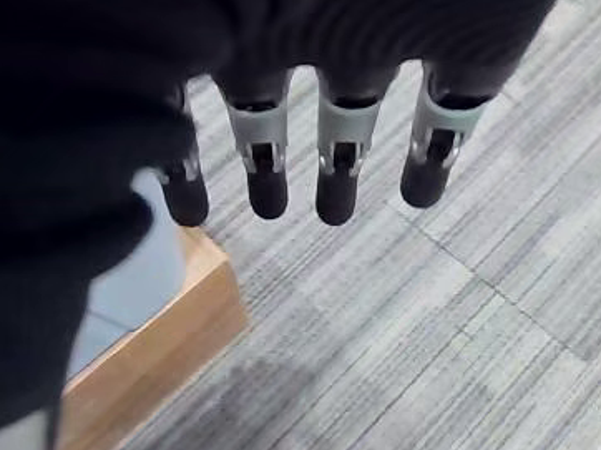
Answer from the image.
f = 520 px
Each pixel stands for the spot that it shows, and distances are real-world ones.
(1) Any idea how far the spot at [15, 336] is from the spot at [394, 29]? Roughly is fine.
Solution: 0.09 m
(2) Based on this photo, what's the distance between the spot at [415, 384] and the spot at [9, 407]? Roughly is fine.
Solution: 0.52 m
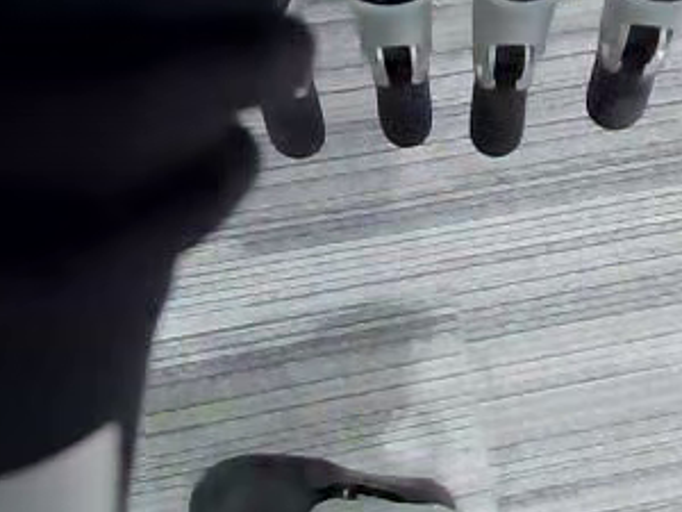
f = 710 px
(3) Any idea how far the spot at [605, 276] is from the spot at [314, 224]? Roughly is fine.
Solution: 0.23 m
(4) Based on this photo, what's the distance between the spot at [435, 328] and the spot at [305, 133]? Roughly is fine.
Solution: 0.36 m
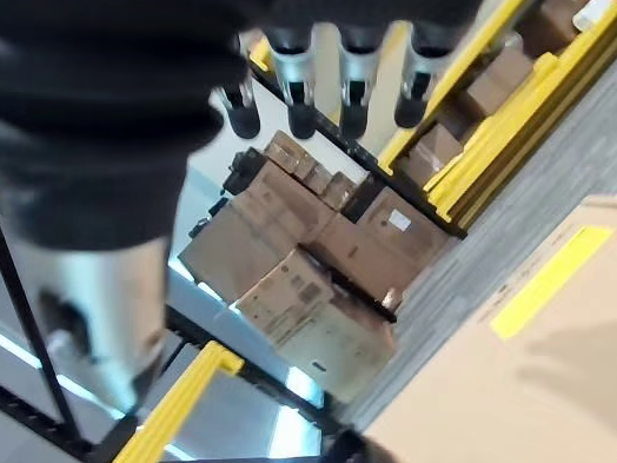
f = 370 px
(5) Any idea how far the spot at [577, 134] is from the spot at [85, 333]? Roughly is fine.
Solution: 1.82 m
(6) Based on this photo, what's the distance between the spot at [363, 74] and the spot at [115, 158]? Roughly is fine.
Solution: 0.15 m
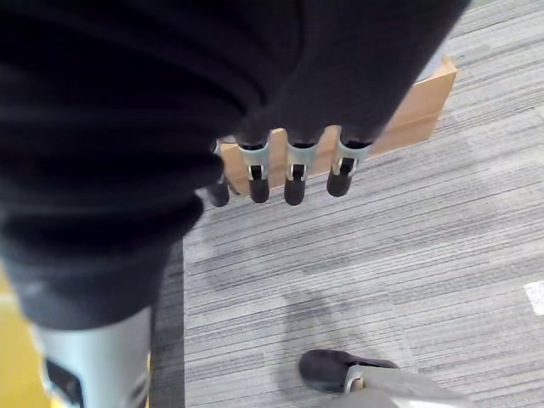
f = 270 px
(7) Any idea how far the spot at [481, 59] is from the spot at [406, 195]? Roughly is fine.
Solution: 0.41 m
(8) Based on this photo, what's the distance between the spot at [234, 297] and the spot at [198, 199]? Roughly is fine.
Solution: 0.59 m
